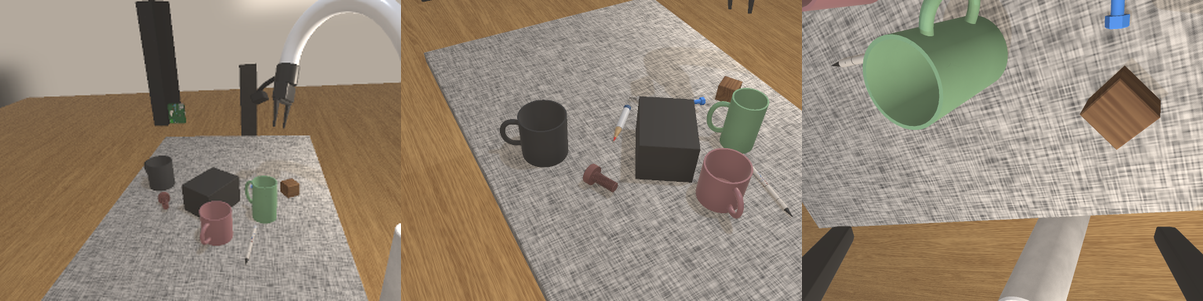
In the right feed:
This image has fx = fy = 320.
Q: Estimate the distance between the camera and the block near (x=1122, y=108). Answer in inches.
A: 9.5 inches.
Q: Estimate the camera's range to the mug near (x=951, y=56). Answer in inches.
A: 8.7 inches.
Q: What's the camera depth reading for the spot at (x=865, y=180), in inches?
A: 18.7 inches.
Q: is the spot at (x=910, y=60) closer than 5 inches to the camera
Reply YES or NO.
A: NO.
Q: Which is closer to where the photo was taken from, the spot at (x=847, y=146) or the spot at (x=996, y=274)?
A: The spot at (x=847, y=146).
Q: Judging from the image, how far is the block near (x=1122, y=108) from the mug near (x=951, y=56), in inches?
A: 5.1 inches.
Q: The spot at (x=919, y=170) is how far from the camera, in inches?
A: 16.5 inches.
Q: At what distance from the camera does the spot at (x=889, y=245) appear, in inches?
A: 72.6 inches.
